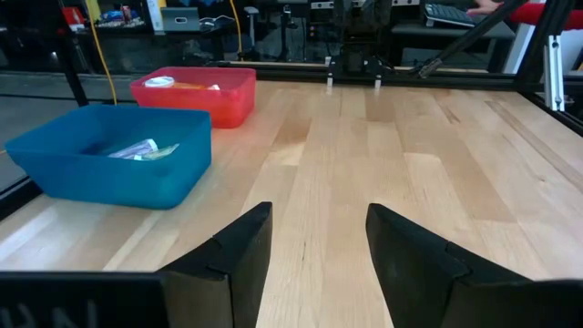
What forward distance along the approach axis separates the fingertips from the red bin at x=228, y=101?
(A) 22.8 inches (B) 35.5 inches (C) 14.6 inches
C
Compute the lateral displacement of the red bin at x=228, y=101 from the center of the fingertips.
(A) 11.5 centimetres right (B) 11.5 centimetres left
B
